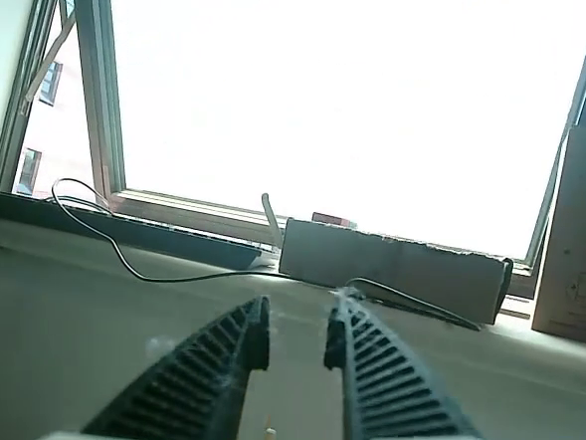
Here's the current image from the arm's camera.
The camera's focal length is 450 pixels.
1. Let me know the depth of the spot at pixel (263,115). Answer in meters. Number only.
0.778
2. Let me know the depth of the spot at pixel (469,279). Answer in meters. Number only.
0.342
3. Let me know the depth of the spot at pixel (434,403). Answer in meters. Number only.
0.085
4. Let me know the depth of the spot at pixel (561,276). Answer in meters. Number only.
0.399
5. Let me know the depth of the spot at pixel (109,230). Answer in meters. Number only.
0.442
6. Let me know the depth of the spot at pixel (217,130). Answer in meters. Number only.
0.815
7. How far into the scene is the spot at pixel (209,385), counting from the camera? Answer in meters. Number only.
0.091
